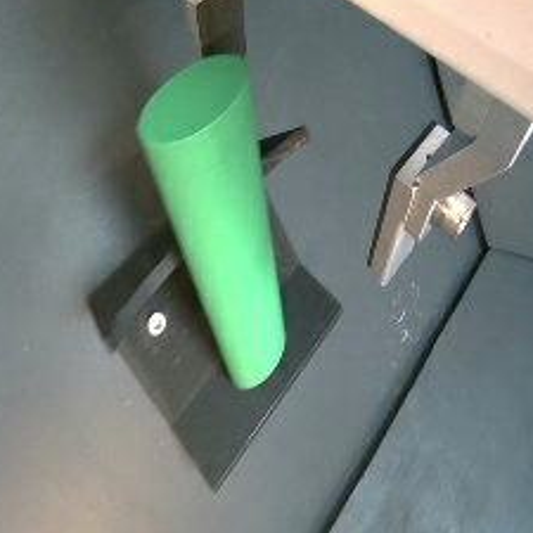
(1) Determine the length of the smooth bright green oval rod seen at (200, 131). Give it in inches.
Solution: Roughly 5.9 inches.
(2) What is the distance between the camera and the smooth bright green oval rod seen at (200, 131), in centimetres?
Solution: The smooth bright green oval rod seen at (200, 131) sits about 11.7 centimetres away.
